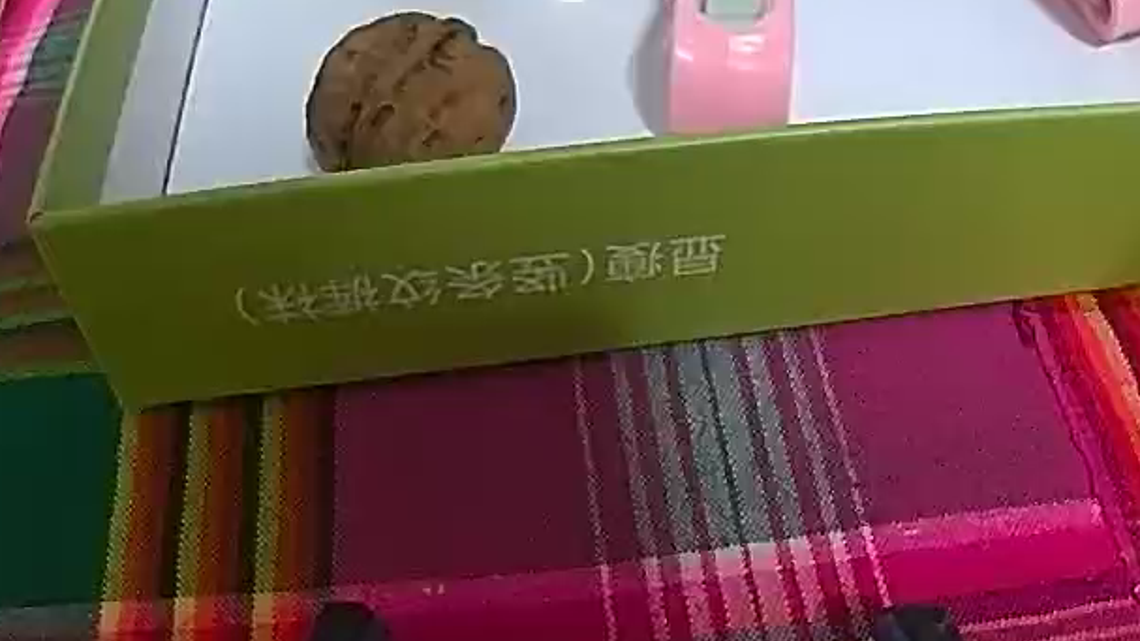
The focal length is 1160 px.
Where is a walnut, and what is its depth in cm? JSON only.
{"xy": [408, 93], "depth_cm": 15.4}
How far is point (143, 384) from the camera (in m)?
0.145
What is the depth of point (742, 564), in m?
0.133
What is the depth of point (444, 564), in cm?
13.4
